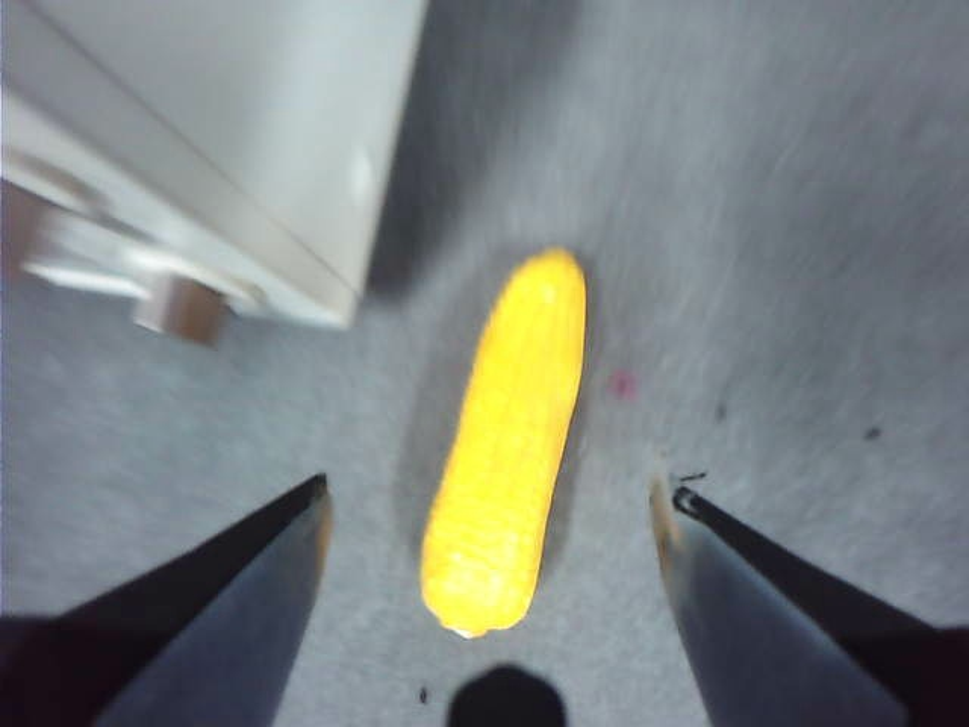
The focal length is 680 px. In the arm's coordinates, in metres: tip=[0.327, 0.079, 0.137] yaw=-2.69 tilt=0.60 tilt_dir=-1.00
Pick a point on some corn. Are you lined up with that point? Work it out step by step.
Corn: pixel (506, 430)
Where the gripper would land if lowered vertically: (514, 501)
Offset right in the picture: about -0.003 m
Offset up in the picture: about 0.023 m
Picture right, in the arm's axes = (cos(yaw), sin(yaw)) = (cos(-2.69), sin(-2.69)) = (-0.900, -0.436)
Picture up, in the arm's axes = (-sin(yaw), cos(yaw)) = (0.436, -0.900)
Move = offset right * picture right + offset up * picture up = -0.003 * (-0.900, -0.436) + 0.023 * (0.436, -0.900) = (0.013, -0.019) m
Target = tip + move = (0.327, 0.079) + (0.013, -0.019) = (0.340, 0.060) m
Distance to move = sqrt(0.013^2 + (-0.019)^2) = 0.023 m
Lined up (within 0.02 m)? 0.023 >= 0.02, so no
